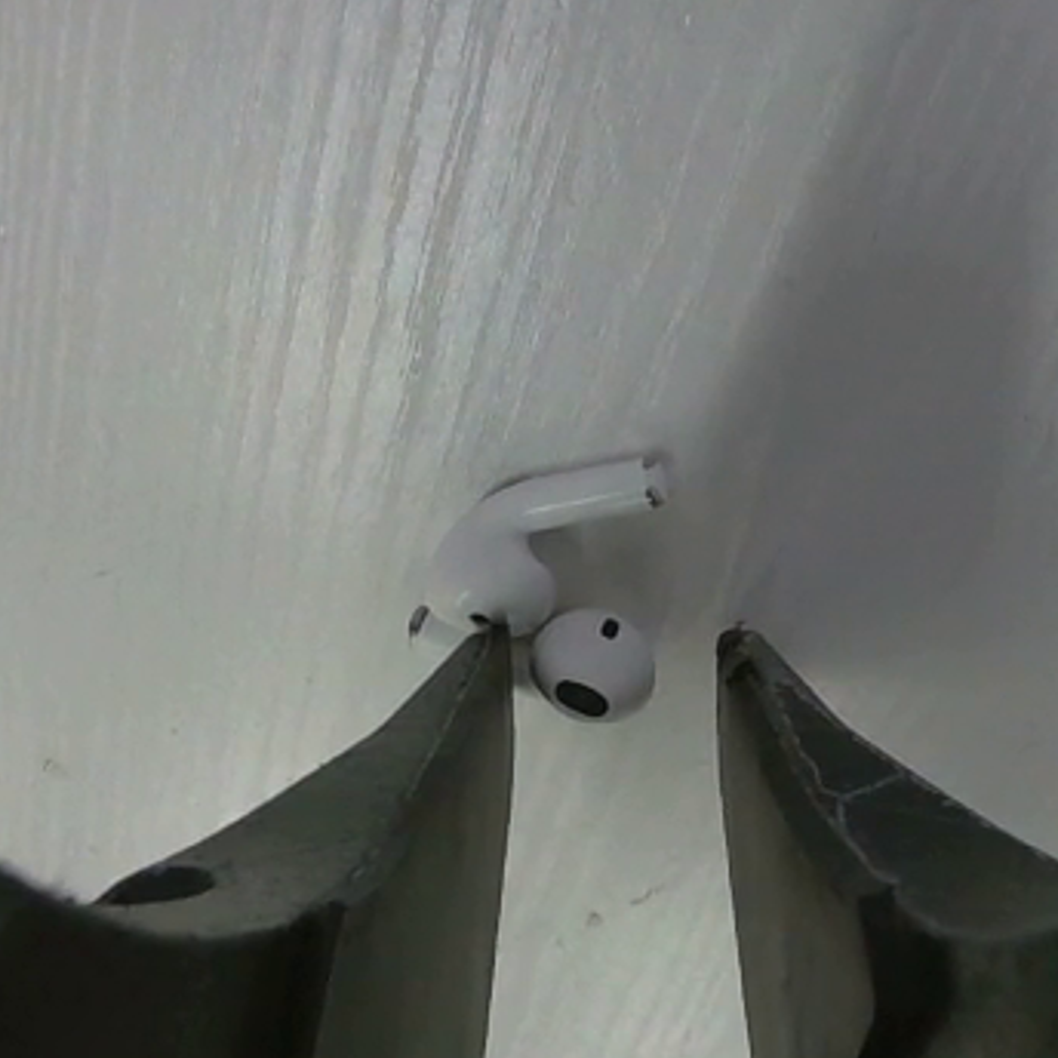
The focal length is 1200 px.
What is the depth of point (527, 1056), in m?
0.19
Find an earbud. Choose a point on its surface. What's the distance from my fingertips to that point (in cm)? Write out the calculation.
Where the fingertips would meet: at (615, 653), depth ≈ 14.9 cm
Earbud: at (592, 665), depth ≈ 14.6 cm
Ahead = object depth - fingertip depth = 14.6 - 14.9 = -0.3 cm
Right of the fingertips ≈ -0.3 cm
Down from the fingertips ≈ 0.1 cm
Total distance = √(ahead² + right² + down²) = √((-0.3)² + (-0.3)² + 0.1²) = 0.4 cm
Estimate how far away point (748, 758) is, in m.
0.11
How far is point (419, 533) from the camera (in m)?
0.15
